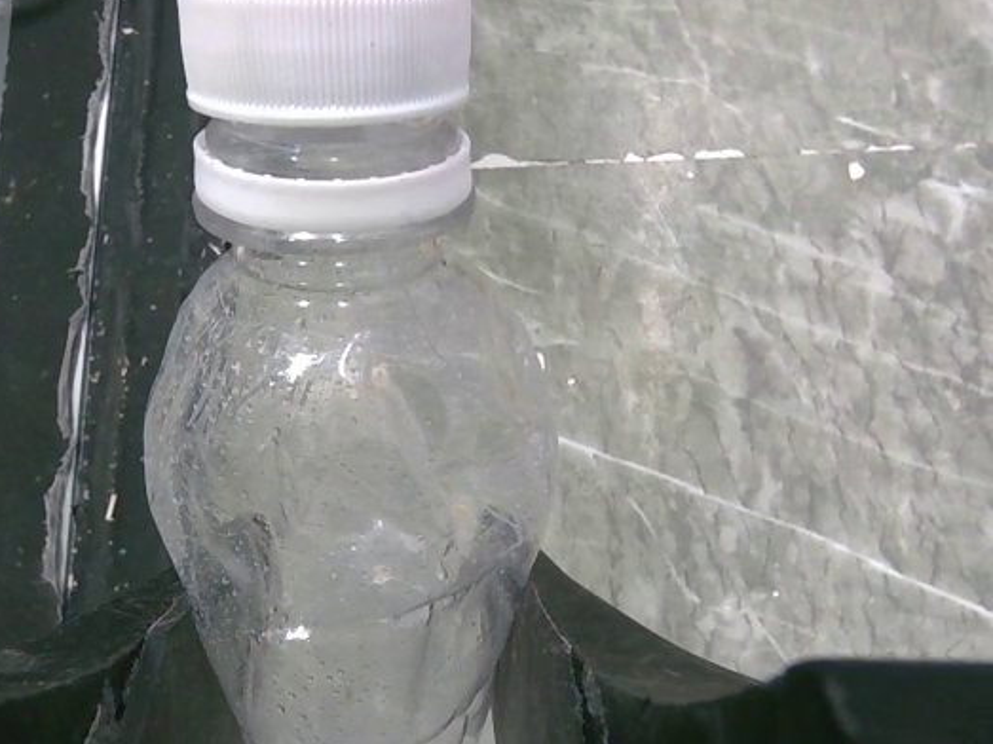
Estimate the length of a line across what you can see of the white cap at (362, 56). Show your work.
Physical size ≈ 2.8 cm
Opposite edges: (185, 56), (468, 56)
Size in pixels = 468 - 185 = 283 px
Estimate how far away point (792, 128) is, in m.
0.29
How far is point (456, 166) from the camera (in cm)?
7.7
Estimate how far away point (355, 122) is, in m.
0.07
